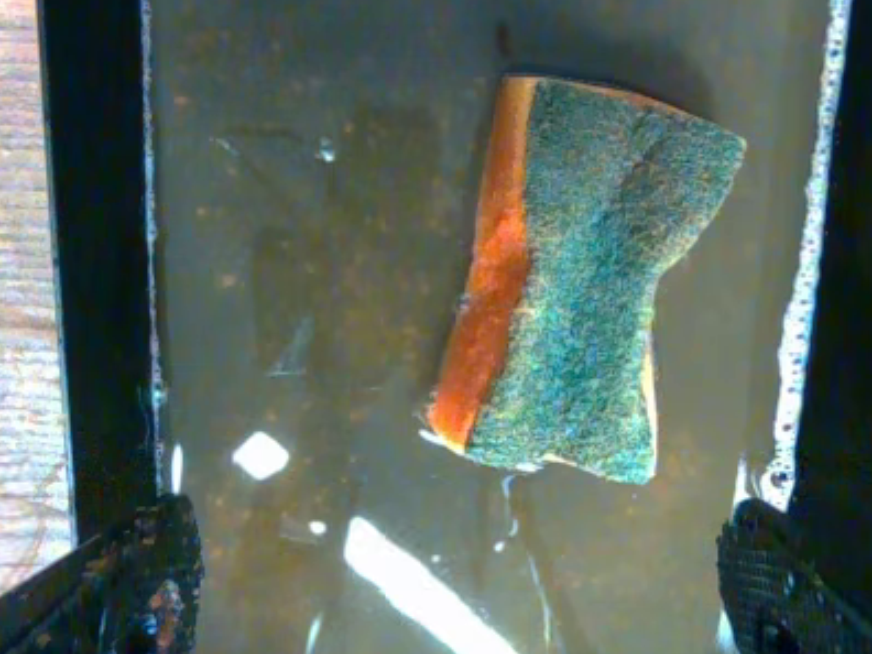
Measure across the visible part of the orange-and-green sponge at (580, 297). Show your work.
Real span ≈ 8.7 cm
Edges: (542, 465), (627, 93)
Span in pixels = sqrt((627 - 542)^2 + (465 - 93)^2) = 382 px
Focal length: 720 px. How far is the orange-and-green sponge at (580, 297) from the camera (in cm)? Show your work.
Distance = focal length * real span / span in pixels = 720 * 8.7 / 382 = 16.4 cm
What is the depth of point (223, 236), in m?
0.176
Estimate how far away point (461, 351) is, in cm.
17.9
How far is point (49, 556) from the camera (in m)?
0.189
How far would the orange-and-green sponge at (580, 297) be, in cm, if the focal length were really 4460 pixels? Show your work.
Distance = focal length * real span / span in pixels = 4460 * 8.7 / 382 = 101.6 cm
